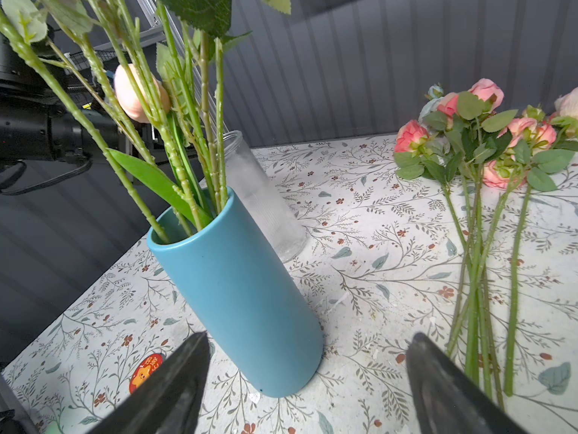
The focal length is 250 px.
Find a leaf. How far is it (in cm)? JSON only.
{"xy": [554, 378], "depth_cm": 22.1}
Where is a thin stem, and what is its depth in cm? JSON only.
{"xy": [524, 210], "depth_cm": 34.8}
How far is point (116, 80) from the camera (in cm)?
19.1
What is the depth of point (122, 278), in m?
0.548
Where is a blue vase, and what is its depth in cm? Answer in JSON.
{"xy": [225, 269], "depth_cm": 18.3}
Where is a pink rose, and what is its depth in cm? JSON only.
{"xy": [413, 135], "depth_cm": 50.4}
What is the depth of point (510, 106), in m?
0.528
